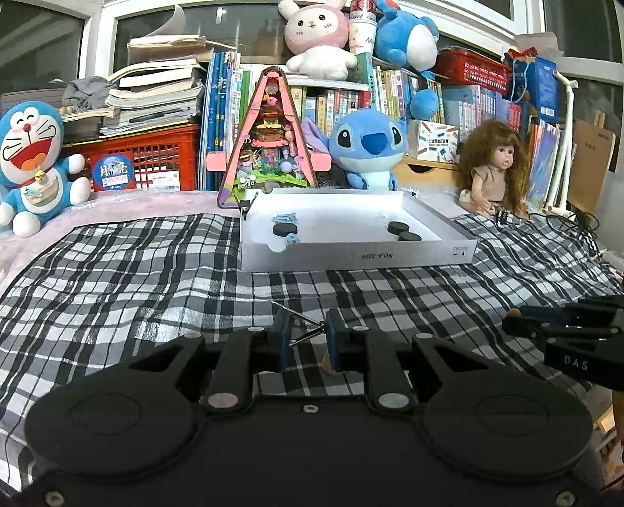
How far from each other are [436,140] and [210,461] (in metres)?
0.738

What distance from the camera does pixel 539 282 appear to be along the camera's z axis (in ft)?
0.990

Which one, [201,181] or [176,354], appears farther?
[201,181]

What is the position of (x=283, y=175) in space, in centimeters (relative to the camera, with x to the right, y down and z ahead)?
(-4.7, -12.5, 50.8)

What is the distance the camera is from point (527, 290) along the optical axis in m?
0.288

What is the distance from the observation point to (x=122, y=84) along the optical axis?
0.420m

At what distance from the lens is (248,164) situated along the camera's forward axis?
49.7 cm

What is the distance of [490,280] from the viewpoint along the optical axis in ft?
1.046

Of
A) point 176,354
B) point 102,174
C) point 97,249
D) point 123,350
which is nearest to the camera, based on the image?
point 176,354

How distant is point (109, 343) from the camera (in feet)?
0.598

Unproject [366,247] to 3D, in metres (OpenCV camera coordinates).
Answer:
(0.062, 0.002, 0.315)

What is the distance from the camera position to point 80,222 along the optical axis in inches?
15.17

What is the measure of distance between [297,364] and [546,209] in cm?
90.2

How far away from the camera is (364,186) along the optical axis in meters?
0.536

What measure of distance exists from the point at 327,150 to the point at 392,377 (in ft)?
1.694

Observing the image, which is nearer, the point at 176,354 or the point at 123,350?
the point at 176,354

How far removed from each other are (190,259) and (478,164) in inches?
24.90

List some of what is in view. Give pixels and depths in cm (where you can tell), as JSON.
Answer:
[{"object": "binder clip", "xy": [321, 325]}, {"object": "white box", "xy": [351, 256], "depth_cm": 31.6}]
